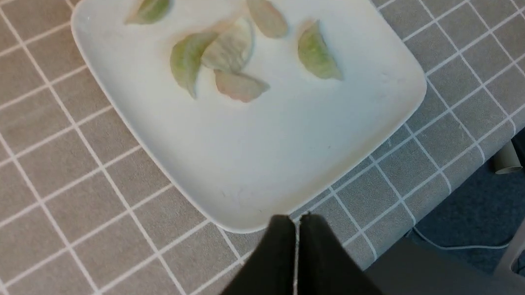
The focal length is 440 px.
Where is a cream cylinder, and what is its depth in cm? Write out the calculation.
Position in the image: (507, 162)
Edge pixels: (492, 163), (517, 153)
Span in the image = √((517 − 492)² + (163 − 153)²) = 27 px
Real span ≈ 7.7 cm
Depth = focal length × real span / span in the image = 440 × 7.7 / 27 = 125.5 cm
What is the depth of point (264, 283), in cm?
8.1
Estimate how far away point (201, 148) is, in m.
0.353
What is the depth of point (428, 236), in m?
1.226
